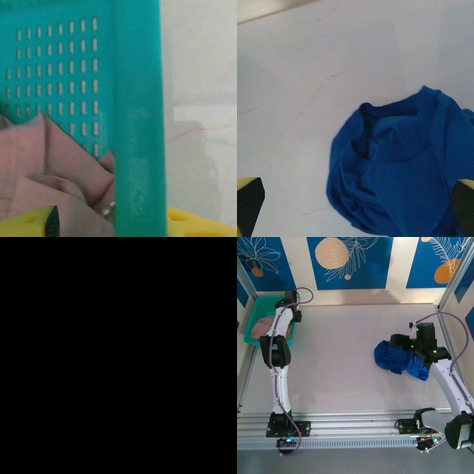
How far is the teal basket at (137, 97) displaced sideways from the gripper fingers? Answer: Just about 0.8 cm right.
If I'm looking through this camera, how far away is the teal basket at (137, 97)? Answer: The depth is 6.5 cm.
